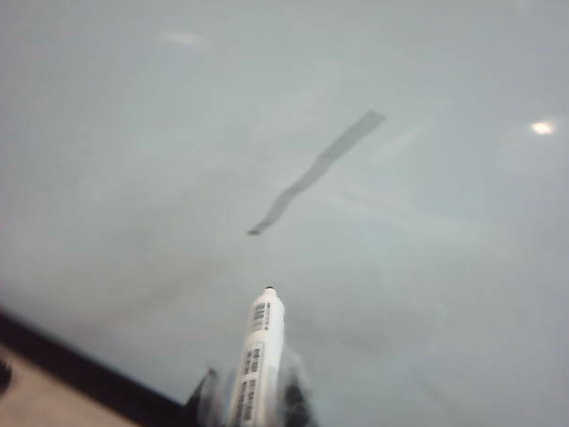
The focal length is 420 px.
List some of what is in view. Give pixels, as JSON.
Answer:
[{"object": "stroke", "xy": [313, 173]}, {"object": "pen", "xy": [258, 358]}]

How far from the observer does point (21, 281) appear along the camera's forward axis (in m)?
0.46

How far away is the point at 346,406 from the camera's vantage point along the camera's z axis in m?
0.34

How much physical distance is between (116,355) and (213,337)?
133mm

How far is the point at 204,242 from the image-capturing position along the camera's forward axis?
339 millimetres

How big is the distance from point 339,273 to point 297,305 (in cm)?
4.5

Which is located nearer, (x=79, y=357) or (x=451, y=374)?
(x=451, y=374)

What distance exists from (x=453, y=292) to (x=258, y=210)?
14.6cm

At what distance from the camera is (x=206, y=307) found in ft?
1.18

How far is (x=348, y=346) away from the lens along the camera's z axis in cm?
31.2

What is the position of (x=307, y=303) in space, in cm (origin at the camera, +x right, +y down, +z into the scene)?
(1.7, 6.7, 31.4)

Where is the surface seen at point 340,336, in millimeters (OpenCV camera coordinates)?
(41, 91, 312)

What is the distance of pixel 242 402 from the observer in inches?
3.51

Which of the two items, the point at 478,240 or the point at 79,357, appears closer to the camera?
the point at 478,240

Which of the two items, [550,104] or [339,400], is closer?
[550,104]

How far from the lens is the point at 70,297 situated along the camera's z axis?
433mm

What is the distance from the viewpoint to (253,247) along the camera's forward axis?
322mm

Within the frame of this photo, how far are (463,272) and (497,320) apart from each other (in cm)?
3.6
